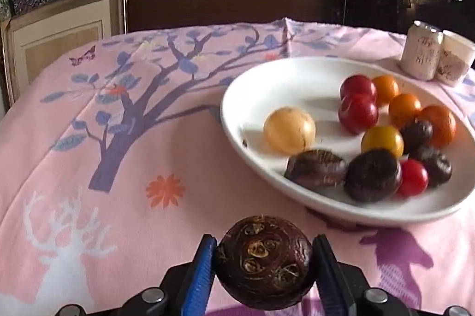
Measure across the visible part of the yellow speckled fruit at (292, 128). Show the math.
Real span ~ 4.2 cm
Opposite edges: (267, 142), (312, 119)
Apparent span = sqrt((312 - 267)**2 + (142 - 119)**2) = 51 px
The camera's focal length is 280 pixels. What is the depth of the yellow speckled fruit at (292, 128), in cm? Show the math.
Distance from the camera = focal length * real span / apparent span = 280 * 4.2 / 51 = 23.1 cm
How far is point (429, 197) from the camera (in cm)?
20.7
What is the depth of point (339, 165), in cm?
19.3
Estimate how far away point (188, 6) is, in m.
0.939
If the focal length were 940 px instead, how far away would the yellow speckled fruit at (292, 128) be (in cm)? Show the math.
Distance from the camera = focal length * real span / apparent span = 940 * 4.2 / 51 = 77.4 cm
